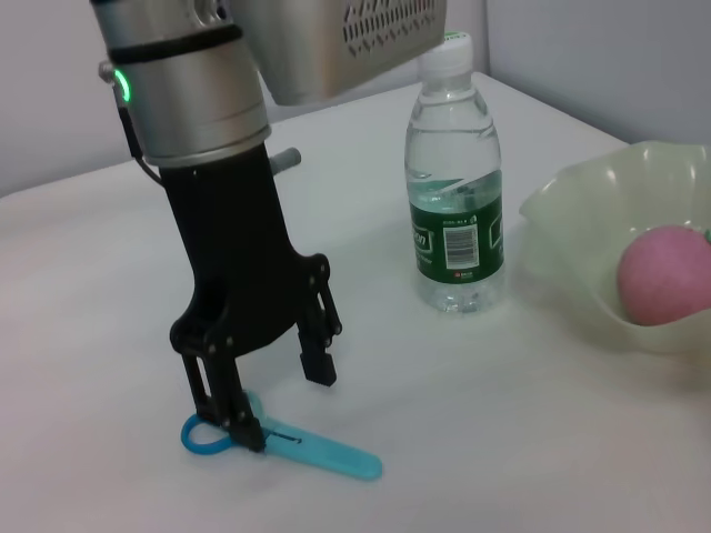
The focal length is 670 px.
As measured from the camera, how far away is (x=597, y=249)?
480 mm

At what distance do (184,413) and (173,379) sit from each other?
37mm

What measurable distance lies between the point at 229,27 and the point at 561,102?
0.562m

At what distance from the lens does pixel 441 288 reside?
44.9 cm

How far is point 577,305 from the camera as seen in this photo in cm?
44.9

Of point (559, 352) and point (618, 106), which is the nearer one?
point (559, 352)

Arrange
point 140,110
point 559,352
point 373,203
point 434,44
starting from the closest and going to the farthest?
point 140,110
point 434,44
point 559,352
point 373,203

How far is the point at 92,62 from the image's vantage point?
736mm

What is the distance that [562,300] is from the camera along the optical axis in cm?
45.7

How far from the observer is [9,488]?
388 mm

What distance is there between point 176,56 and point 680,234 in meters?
0.294

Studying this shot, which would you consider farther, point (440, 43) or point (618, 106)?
point (618, 106)

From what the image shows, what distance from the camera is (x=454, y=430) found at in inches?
14.79

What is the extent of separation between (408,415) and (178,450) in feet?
0.443

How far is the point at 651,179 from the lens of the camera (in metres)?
0.494

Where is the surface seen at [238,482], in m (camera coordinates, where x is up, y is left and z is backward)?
(-0.117, 0.068, -0.367)

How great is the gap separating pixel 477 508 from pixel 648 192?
28.1 centimetres

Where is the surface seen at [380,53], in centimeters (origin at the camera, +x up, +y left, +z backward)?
(9.6, -0.8, -30.3)

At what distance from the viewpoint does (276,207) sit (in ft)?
1.040

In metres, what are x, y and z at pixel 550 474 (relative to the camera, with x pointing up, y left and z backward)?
(-0.105, -0.095, -0.343)

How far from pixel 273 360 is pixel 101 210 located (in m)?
0.333

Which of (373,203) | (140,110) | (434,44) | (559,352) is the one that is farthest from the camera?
(373,203)

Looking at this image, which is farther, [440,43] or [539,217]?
[539,217]
